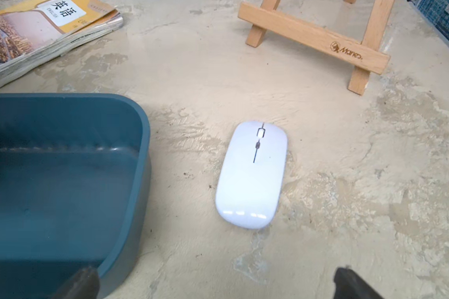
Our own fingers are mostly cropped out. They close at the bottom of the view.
Question: Work out how far left or right the white mouse at x=248, y=190 is from the claw. No need to be exact.
Answer: 3 cm right

Question: In the approach direction, what's the distance between the fingertips and the white mouse at x=248, y=190? No need to be exact.
Answer: Roughly 13 cm

